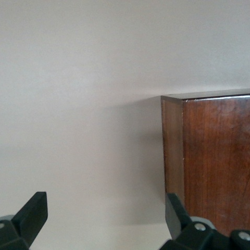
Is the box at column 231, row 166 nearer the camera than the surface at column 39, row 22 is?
yes
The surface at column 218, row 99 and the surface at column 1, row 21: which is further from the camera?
surface at column 1, row 21
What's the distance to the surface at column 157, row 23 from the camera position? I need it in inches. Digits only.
21.4
